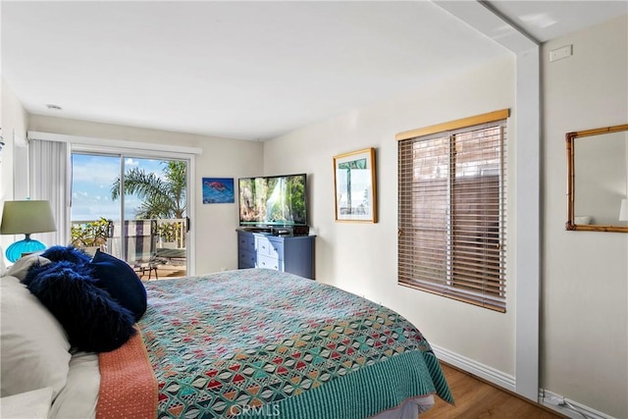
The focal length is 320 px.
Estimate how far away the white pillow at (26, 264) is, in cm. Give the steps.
Endpoints: (6, 275), (39, 253)
Physical span ≈ 17.8 cm
Span in the image = √((39 - 6)² + (275 - 253)²) = 40 px
Distance = focal length × physical span / span in the image = 320 × 17.8 / 40 = 142.4 cm
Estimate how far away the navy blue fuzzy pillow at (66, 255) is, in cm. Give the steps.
Endpoints: (40, 254), (91, 258)
Physical span ≈ 26.9 cm
Span in the image = √((91 - 40)² + (258 - 254)²) = 51 px
Distance = focal length × physical span / span in the image = 320 × 26.9 / 51 = 168.8 cm
